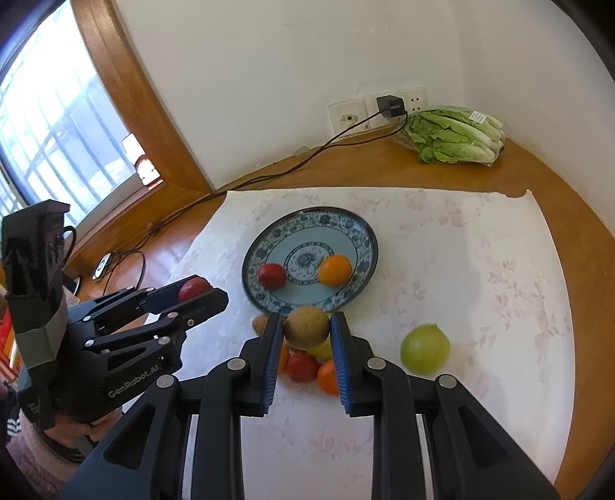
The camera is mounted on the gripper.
In the comparison between the surface at [224, 415] and the surface at [180, 126], the closer to the camera is the surface at [224, 415].
Seen from the camera, the surface at [121, 244] lies at a depth of 0.569 m.
From the surface at [457, 97] to the surface at [281, 259] it is 0.644 m.
